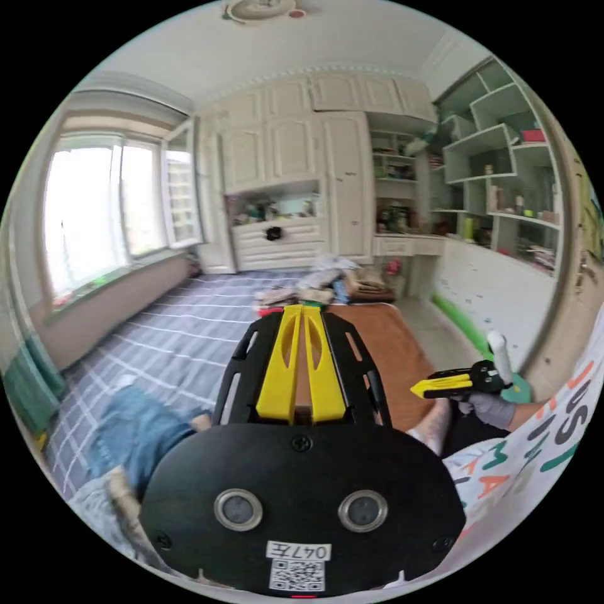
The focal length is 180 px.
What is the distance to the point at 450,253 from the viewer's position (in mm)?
2465

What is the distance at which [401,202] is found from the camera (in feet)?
10.59

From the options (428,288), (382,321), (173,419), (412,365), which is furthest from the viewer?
(428,288)

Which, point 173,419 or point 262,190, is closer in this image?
point 173,419

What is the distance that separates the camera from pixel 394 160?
8.961ft

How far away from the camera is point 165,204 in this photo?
91.63 inches

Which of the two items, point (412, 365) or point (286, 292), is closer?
point (412, 365)

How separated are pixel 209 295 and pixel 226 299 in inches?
15.29

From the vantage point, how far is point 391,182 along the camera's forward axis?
9.776ft

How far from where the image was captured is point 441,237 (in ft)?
8.46

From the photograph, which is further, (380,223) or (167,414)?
(380,223)

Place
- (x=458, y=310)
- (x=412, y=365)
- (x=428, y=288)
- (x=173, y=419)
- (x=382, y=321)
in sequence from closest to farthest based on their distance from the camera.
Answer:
(x=173, y=419), (x=412, y=365), (x=382, y=321), (x=458, y=310), (x=428, y=288)

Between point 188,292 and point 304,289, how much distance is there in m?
1.95

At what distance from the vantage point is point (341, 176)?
2.35 m

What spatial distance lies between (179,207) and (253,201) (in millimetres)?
1450

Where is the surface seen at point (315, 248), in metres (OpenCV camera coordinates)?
(0.209, -1.005, 2.937)

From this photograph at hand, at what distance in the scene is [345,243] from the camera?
111.86 inches

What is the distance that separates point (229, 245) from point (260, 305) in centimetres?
163.7

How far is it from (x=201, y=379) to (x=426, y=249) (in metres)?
3.80

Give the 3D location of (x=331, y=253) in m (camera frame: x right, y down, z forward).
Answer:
(0.480, -0.922, 2.946)

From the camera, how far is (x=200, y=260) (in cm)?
307.5

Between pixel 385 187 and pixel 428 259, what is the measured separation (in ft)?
5.88

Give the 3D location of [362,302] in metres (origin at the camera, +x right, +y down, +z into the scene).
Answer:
(0.698, -0.055, 2.019)
